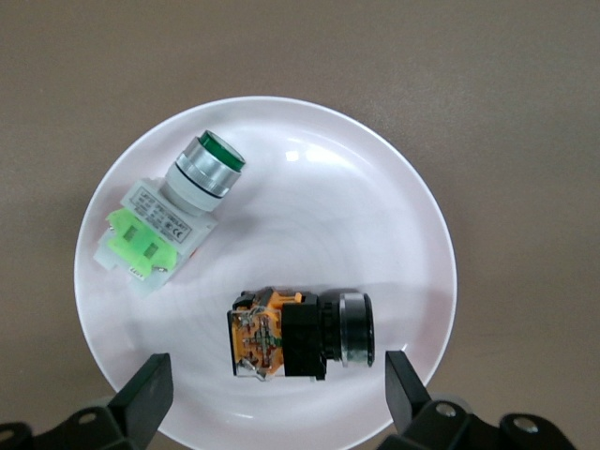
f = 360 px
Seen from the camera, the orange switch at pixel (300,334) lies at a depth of 6.5 in.
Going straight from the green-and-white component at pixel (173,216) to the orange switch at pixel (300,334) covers 3.0 in.
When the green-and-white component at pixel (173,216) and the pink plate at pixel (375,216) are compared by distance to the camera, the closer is the green-and-white component.
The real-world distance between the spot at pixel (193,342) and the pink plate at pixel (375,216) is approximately 4.7 in.
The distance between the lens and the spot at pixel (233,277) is 7.6 in.
